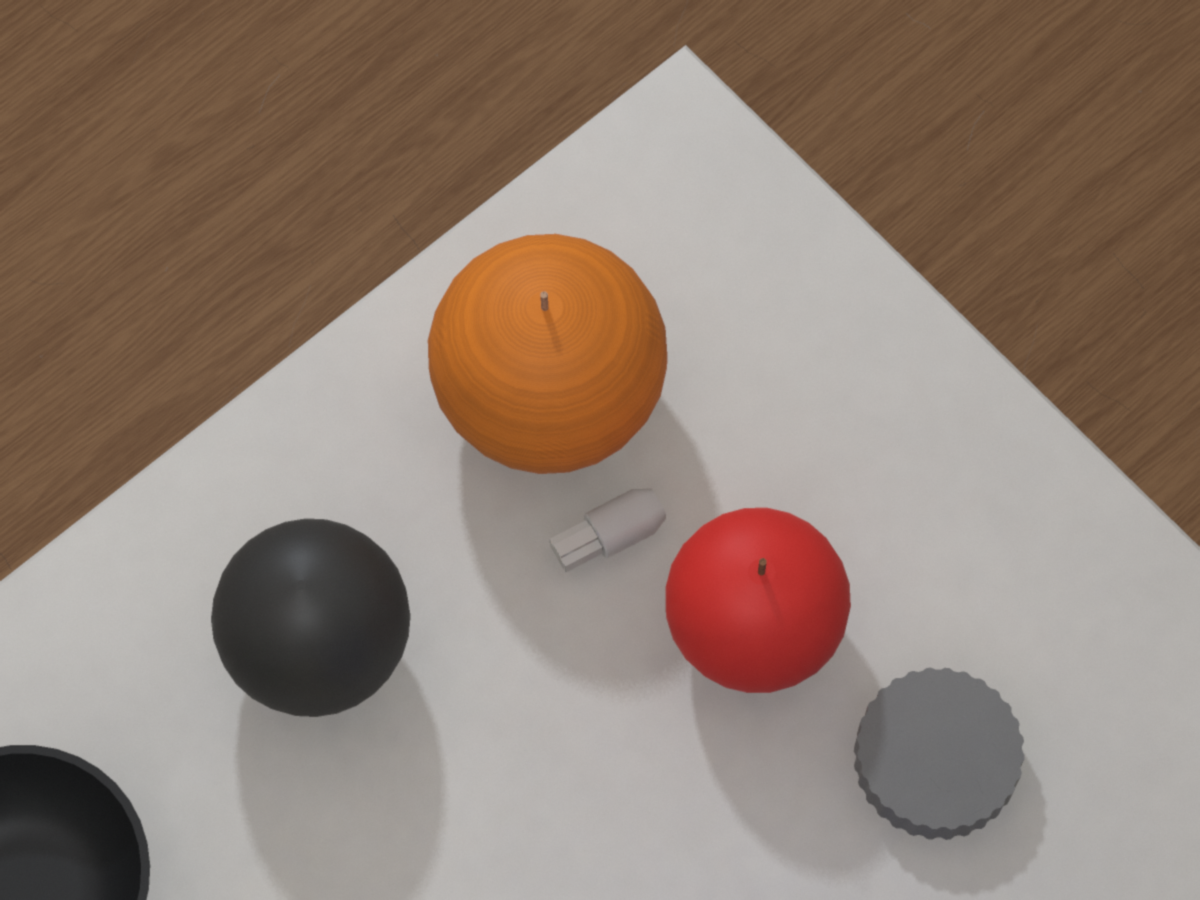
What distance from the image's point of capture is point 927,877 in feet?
3.108

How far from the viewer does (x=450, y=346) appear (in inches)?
37.49

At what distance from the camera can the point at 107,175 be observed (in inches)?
74.11

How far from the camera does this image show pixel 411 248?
1861 millimetres

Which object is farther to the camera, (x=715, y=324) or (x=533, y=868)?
(x=715, y=324)

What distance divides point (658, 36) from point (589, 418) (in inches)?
39.77

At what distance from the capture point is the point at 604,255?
0.963m

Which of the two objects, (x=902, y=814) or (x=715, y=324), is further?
(x=715, y=324)

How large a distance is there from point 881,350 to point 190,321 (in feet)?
2.964

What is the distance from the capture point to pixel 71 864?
3.107 ft

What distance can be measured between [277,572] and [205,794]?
0.302ft

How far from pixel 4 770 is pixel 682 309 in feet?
0.955

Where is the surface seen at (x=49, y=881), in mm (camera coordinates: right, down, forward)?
(-185, 145, 945)

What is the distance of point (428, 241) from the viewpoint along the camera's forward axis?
1862mm

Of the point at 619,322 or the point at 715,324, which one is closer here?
the point at 619,322

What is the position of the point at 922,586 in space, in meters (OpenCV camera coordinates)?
(0.113, 0.048, 0.986)

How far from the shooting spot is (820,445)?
1006 mm

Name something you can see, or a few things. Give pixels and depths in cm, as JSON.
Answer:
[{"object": "ball", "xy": [310, 617], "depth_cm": 91.5}]
